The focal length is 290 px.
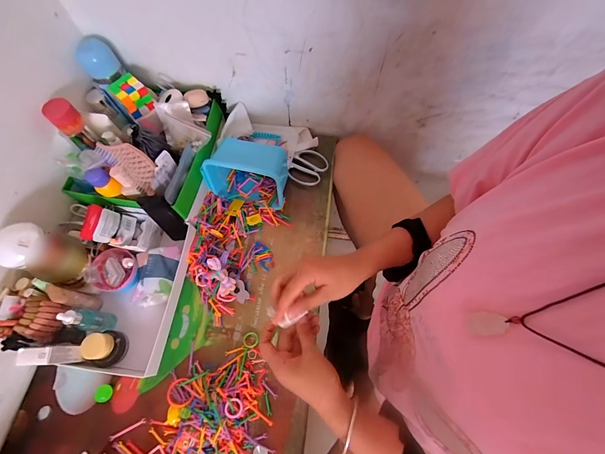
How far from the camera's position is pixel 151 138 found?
0.574m

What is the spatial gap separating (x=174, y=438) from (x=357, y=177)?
1.976ft

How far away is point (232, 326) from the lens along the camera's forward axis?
0.590m

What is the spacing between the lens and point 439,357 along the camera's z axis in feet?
0.826

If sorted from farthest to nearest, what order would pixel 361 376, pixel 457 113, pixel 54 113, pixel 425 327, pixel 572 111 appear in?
pixel 361 376 → pixel 457 113 → pixel 54 113 → pixel 425 327 → pixel 572 111

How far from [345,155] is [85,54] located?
532mm

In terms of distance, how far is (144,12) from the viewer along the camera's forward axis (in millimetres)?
526

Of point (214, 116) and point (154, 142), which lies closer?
point (154, 142)

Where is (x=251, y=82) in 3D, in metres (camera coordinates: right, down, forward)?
(-0.110, -0.309, 0.632)

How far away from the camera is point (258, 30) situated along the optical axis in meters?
0.521

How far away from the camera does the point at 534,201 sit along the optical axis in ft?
0.724

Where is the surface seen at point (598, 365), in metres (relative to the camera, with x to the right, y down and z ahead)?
(0.165, 0.078, 0.165)

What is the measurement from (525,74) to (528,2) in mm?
133

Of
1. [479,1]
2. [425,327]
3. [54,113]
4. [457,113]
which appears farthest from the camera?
[457,113]

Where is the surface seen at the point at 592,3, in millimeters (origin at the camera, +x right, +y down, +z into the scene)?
(425, -327, 431)

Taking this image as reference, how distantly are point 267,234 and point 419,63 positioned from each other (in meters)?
0.450

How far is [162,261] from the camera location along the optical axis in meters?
0.589

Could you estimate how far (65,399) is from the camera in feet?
1.782

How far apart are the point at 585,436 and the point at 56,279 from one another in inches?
27.83

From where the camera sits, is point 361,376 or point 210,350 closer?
point 210,350

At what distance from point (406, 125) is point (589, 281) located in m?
0.584

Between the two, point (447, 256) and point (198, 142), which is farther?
point (198, 142)

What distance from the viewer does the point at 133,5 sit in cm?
51.9
